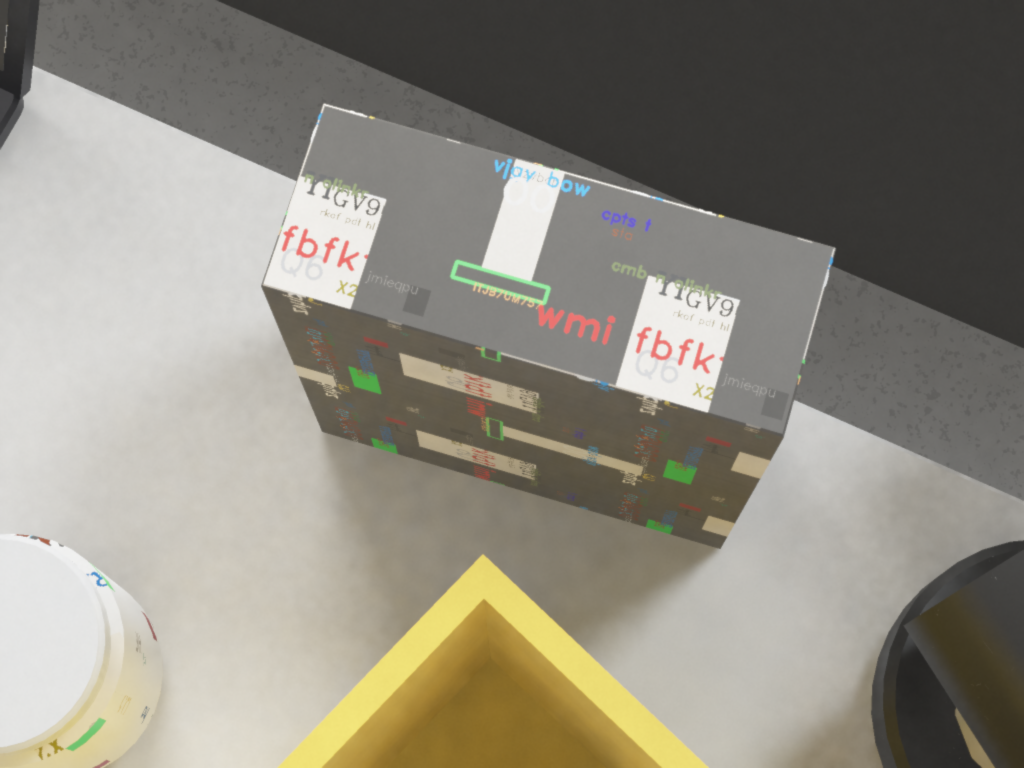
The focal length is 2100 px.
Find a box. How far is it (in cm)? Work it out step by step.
Location: (541, 325)
Edges: (271, 255), (793, 402)
Size in pixels = √((793 - 271)² + (402 - 255)²) = 542 px
Real size ≈ 16.7 cm
Depth = focal length · real size / size in pixels = 2100 · 16.7 / 542 = 64.7 cm
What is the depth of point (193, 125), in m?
1.545
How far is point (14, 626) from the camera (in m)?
0.723
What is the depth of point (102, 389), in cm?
85.6
